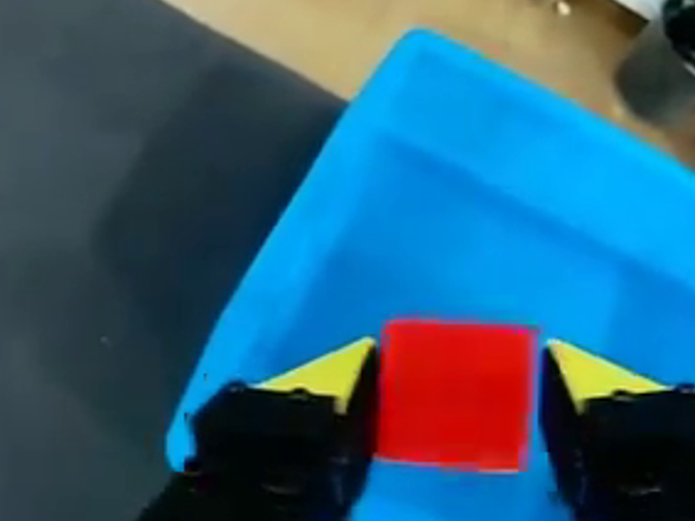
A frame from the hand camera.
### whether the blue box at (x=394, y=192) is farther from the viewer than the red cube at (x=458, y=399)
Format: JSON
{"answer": true}

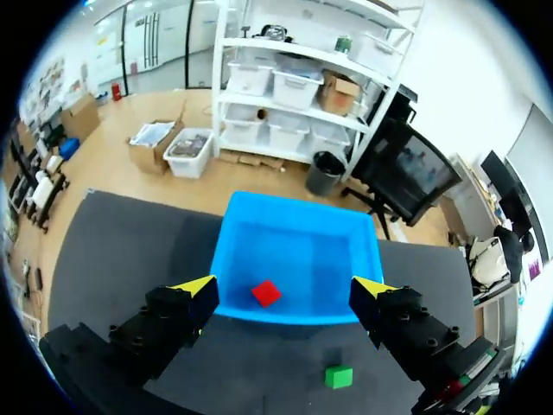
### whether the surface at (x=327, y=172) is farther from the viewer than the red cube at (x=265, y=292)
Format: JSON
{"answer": true}

